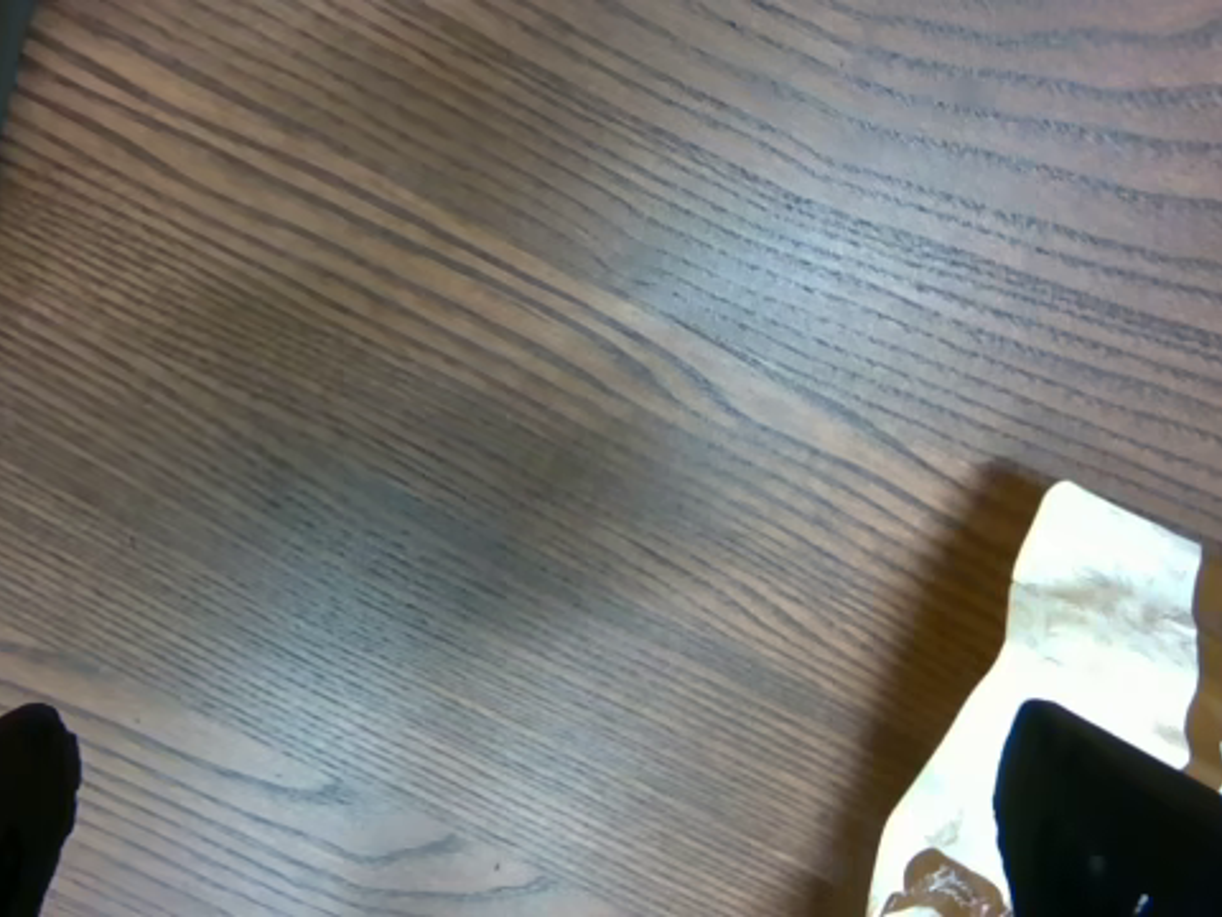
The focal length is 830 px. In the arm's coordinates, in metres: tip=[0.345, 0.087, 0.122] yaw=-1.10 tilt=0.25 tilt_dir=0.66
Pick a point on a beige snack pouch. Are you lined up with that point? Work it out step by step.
Beige snack pouch: pixel (1154, 632)
Where the gripper would land: (531, 486)
Error right in the picture ≈ 0.164 m
Error up in the picture ≈ -0.034 m
Picture right, in the arm's axes = (cos(yaw), sin(yaw)) = (cos(-1.10), sin(-1.10)) = (0.454, -0.891)
Picture up, in the arm's axes = (-sin(yaw), cos(yaw)) = (0.891, 0.454)
Move = error right * picture right + error up * picture up = 0.164 * (0.454, -0.891) + (-0.034) * (0.891, 0.454) = (0.044, -0.162) m
Target = tip + move = (0.345, 0.087) + (0.044, -0.162) = (0.389, -0.075) m
Length of the move = sqrt(0.044^2 + (-0.162)^2) = 0.168 m
Lined up (within 0.02 m)? 0.168 >= 0.02, so no
